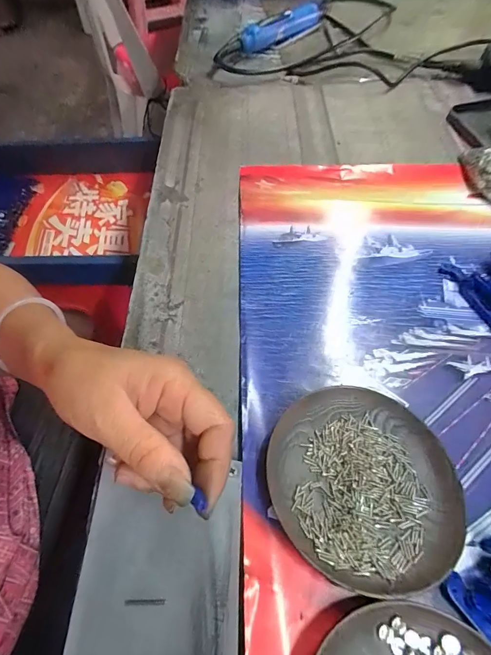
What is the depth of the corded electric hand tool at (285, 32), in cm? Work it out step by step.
Opposite edges: (239, 44), (321, 13)
Actual size across the line of sight ≈ 14.4 cm
Apparent size = √((321 − 239)² + (44 − 13)²) = 88 px
Focal length ≈ 360 px
Distance = focal length × actual size ÷ apparent size = 360 × 14.4 ÷ 88 = 58.9 cm
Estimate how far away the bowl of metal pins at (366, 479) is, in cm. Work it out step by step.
Opposite edges: (365, 387), (365, 596)
Actual size across the line of sight ≈ 13.5 cm
Apparent size = 596 − 387 = 209 px
Distance = focal length × actual size ÷ apparent size = 360 × 13.5 ÷ 209 = 23.3 cm
